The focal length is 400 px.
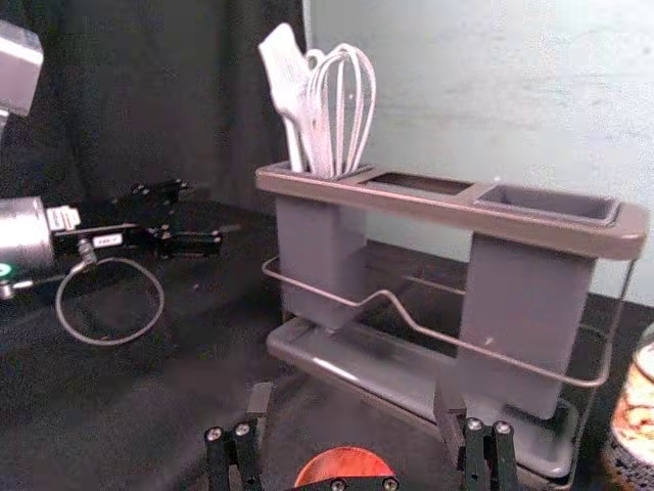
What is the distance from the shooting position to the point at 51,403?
0.309 meters

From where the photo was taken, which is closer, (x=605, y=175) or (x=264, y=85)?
(x=605, y=175)

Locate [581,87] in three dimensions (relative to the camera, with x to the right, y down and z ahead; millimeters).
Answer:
(402, -250, 627)

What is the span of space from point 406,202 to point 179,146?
0.689 m

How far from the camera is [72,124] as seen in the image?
2.210 feet

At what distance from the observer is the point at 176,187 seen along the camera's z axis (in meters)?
0.401

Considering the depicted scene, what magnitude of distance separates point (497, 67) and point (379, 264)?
0.430 metres

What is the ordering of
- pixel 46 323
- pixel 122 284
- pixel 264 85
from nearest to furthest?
pixel 46 323
pixel 122 284
pixel 264 85

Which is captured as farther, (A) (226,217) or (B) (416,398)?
(A) (226,217)

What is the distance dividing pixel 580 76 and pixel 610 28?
68 millimetres

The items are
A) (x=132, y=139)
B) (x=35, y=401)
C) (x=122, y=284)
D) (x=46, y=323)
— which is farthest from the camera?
(x=132, y=139)

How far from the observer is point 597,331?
378 mm

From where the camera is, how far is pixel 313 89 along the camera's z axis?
26.7 centimetres

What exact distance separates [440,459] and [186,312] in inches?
11.06

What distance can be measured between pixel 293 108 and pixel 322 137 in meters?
0.031

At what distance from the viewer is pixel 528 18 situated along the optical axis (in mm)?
635

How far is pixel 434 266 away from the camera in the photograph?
51.5 cm

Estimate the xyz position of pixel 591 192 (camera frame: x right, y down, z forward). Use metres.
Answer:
(0.444, -0.090, 0.669)

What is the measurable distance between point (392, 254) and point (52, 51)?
62.0cm

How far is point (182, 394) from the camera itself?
31.2cm

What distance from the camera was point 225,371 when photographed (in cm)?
33.4

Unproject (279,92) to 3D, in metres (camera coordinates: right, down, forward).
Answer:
(-0.031, -0.102, 0.267)

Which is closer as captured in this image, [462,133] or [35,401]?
[35,401]
